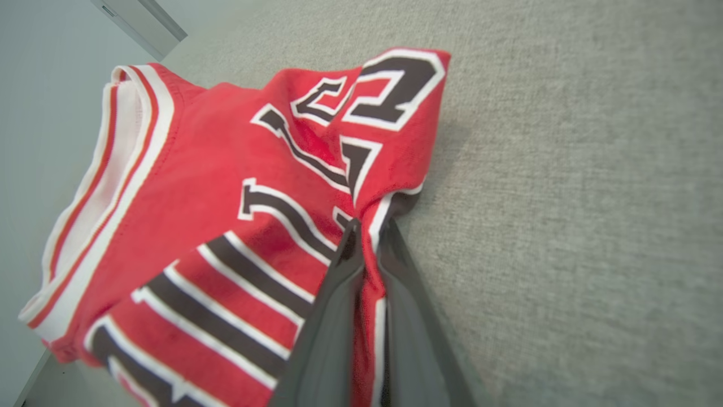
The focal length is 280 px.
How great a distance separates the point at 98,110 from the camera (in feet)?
2.561

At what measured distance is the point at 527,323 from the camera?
0.070m

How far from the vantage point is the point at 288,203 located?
0.092m

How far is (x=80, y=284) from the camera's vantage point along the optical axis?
109 millimetres

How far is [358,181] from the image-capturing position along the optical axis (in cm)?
8.9

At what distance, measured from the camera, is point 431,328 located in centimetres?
6.1

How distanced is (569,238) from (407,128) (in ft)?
0.175

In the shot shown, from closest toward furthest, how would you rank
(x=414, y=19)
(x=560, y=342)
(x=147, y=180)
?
(x=560, y=342), (x=147, y=180), (x=414, y=19)

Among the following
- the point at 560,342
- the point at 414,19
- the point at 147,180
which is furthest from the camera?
the point at 414,19

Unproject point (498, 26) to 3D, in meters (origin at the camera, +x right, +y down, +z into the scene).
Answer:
(0.060, -0.077, 0.119)

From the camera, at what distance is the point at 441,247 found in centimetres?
8.8

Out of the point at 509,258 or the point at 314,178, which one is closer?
the point at 509,258

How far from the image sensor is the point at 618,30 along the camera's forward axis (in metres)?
0.094

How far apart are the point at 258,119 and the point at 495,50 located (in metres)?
0.100

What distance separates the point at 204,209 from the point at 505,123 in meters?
0.114

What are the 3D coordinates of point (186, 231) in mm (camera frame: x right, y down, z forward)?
(-67, 11, 106)

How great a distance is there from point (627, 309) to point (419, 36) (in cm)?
13.7

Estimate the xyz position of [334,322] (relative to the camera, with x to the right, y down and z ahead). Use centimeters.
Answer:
(-0.6, 2.8, 6.4)

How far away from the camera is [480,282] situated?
0.079 metres

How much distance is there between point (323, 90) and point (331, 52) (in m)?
0.071

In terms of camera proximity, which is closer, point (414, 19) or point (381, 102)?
point (381, 102)

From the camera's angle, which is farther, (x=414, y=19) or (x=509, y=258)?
(x=414, y=19)

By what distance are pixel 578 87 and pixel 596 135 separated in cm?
2.0
